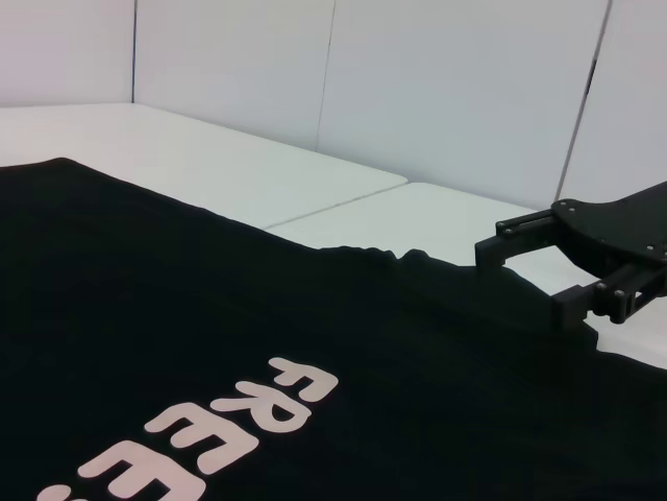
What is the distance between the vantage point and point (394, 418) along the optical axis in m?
0.336

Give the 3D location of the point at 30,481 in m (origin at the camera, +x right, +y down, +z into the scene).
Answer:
(-0.122, 0.094, 0.265)

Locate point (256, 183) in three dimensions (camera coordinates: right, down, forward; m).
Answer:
(-0.080, -0.081, 0.729)

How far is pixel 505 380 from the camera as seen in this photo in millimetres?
383

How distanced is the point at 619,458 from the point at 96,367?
0.914 ft

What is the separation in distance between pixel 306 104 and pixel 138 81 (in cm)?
31.1

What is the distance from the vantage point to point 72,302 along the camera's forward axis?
41.2cm

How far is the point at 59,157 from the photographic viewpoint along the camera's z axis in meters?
0.701

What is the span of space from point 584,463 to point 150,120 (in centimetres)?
81.3

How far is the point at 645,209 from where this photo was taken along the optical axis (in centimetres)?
40.8

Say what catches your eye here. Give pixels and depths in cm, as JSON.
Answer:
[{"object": "shirt", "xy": [156, 313], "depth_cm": 41.3}]

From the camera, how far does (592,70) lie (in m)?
0.728

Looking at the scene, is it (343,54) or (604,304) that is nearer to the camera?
(604,304)

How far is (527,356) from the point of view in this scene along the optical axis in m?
0.412

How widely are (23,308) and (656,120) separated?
664 millimetres

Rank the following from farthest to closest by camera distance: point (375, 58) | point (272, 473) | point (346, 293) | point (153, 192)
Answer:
point (375, 58) → point (153, 192) → point (346, 293) → point (272, 473)

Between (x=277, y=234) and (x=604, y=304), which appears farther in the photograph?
(x=277, y=234)

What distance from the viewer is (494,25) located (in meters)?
0.764
